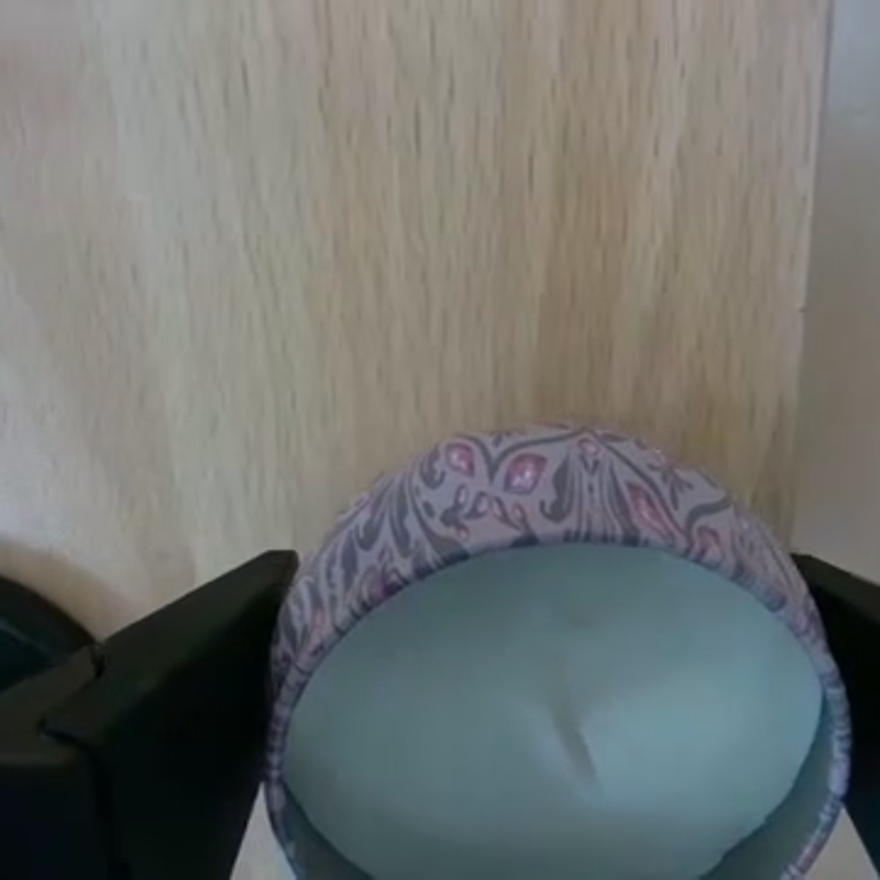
1. Distance of the patterned candle tin located at (551, 658) from the gripper fingertips?
3.1 centimetres
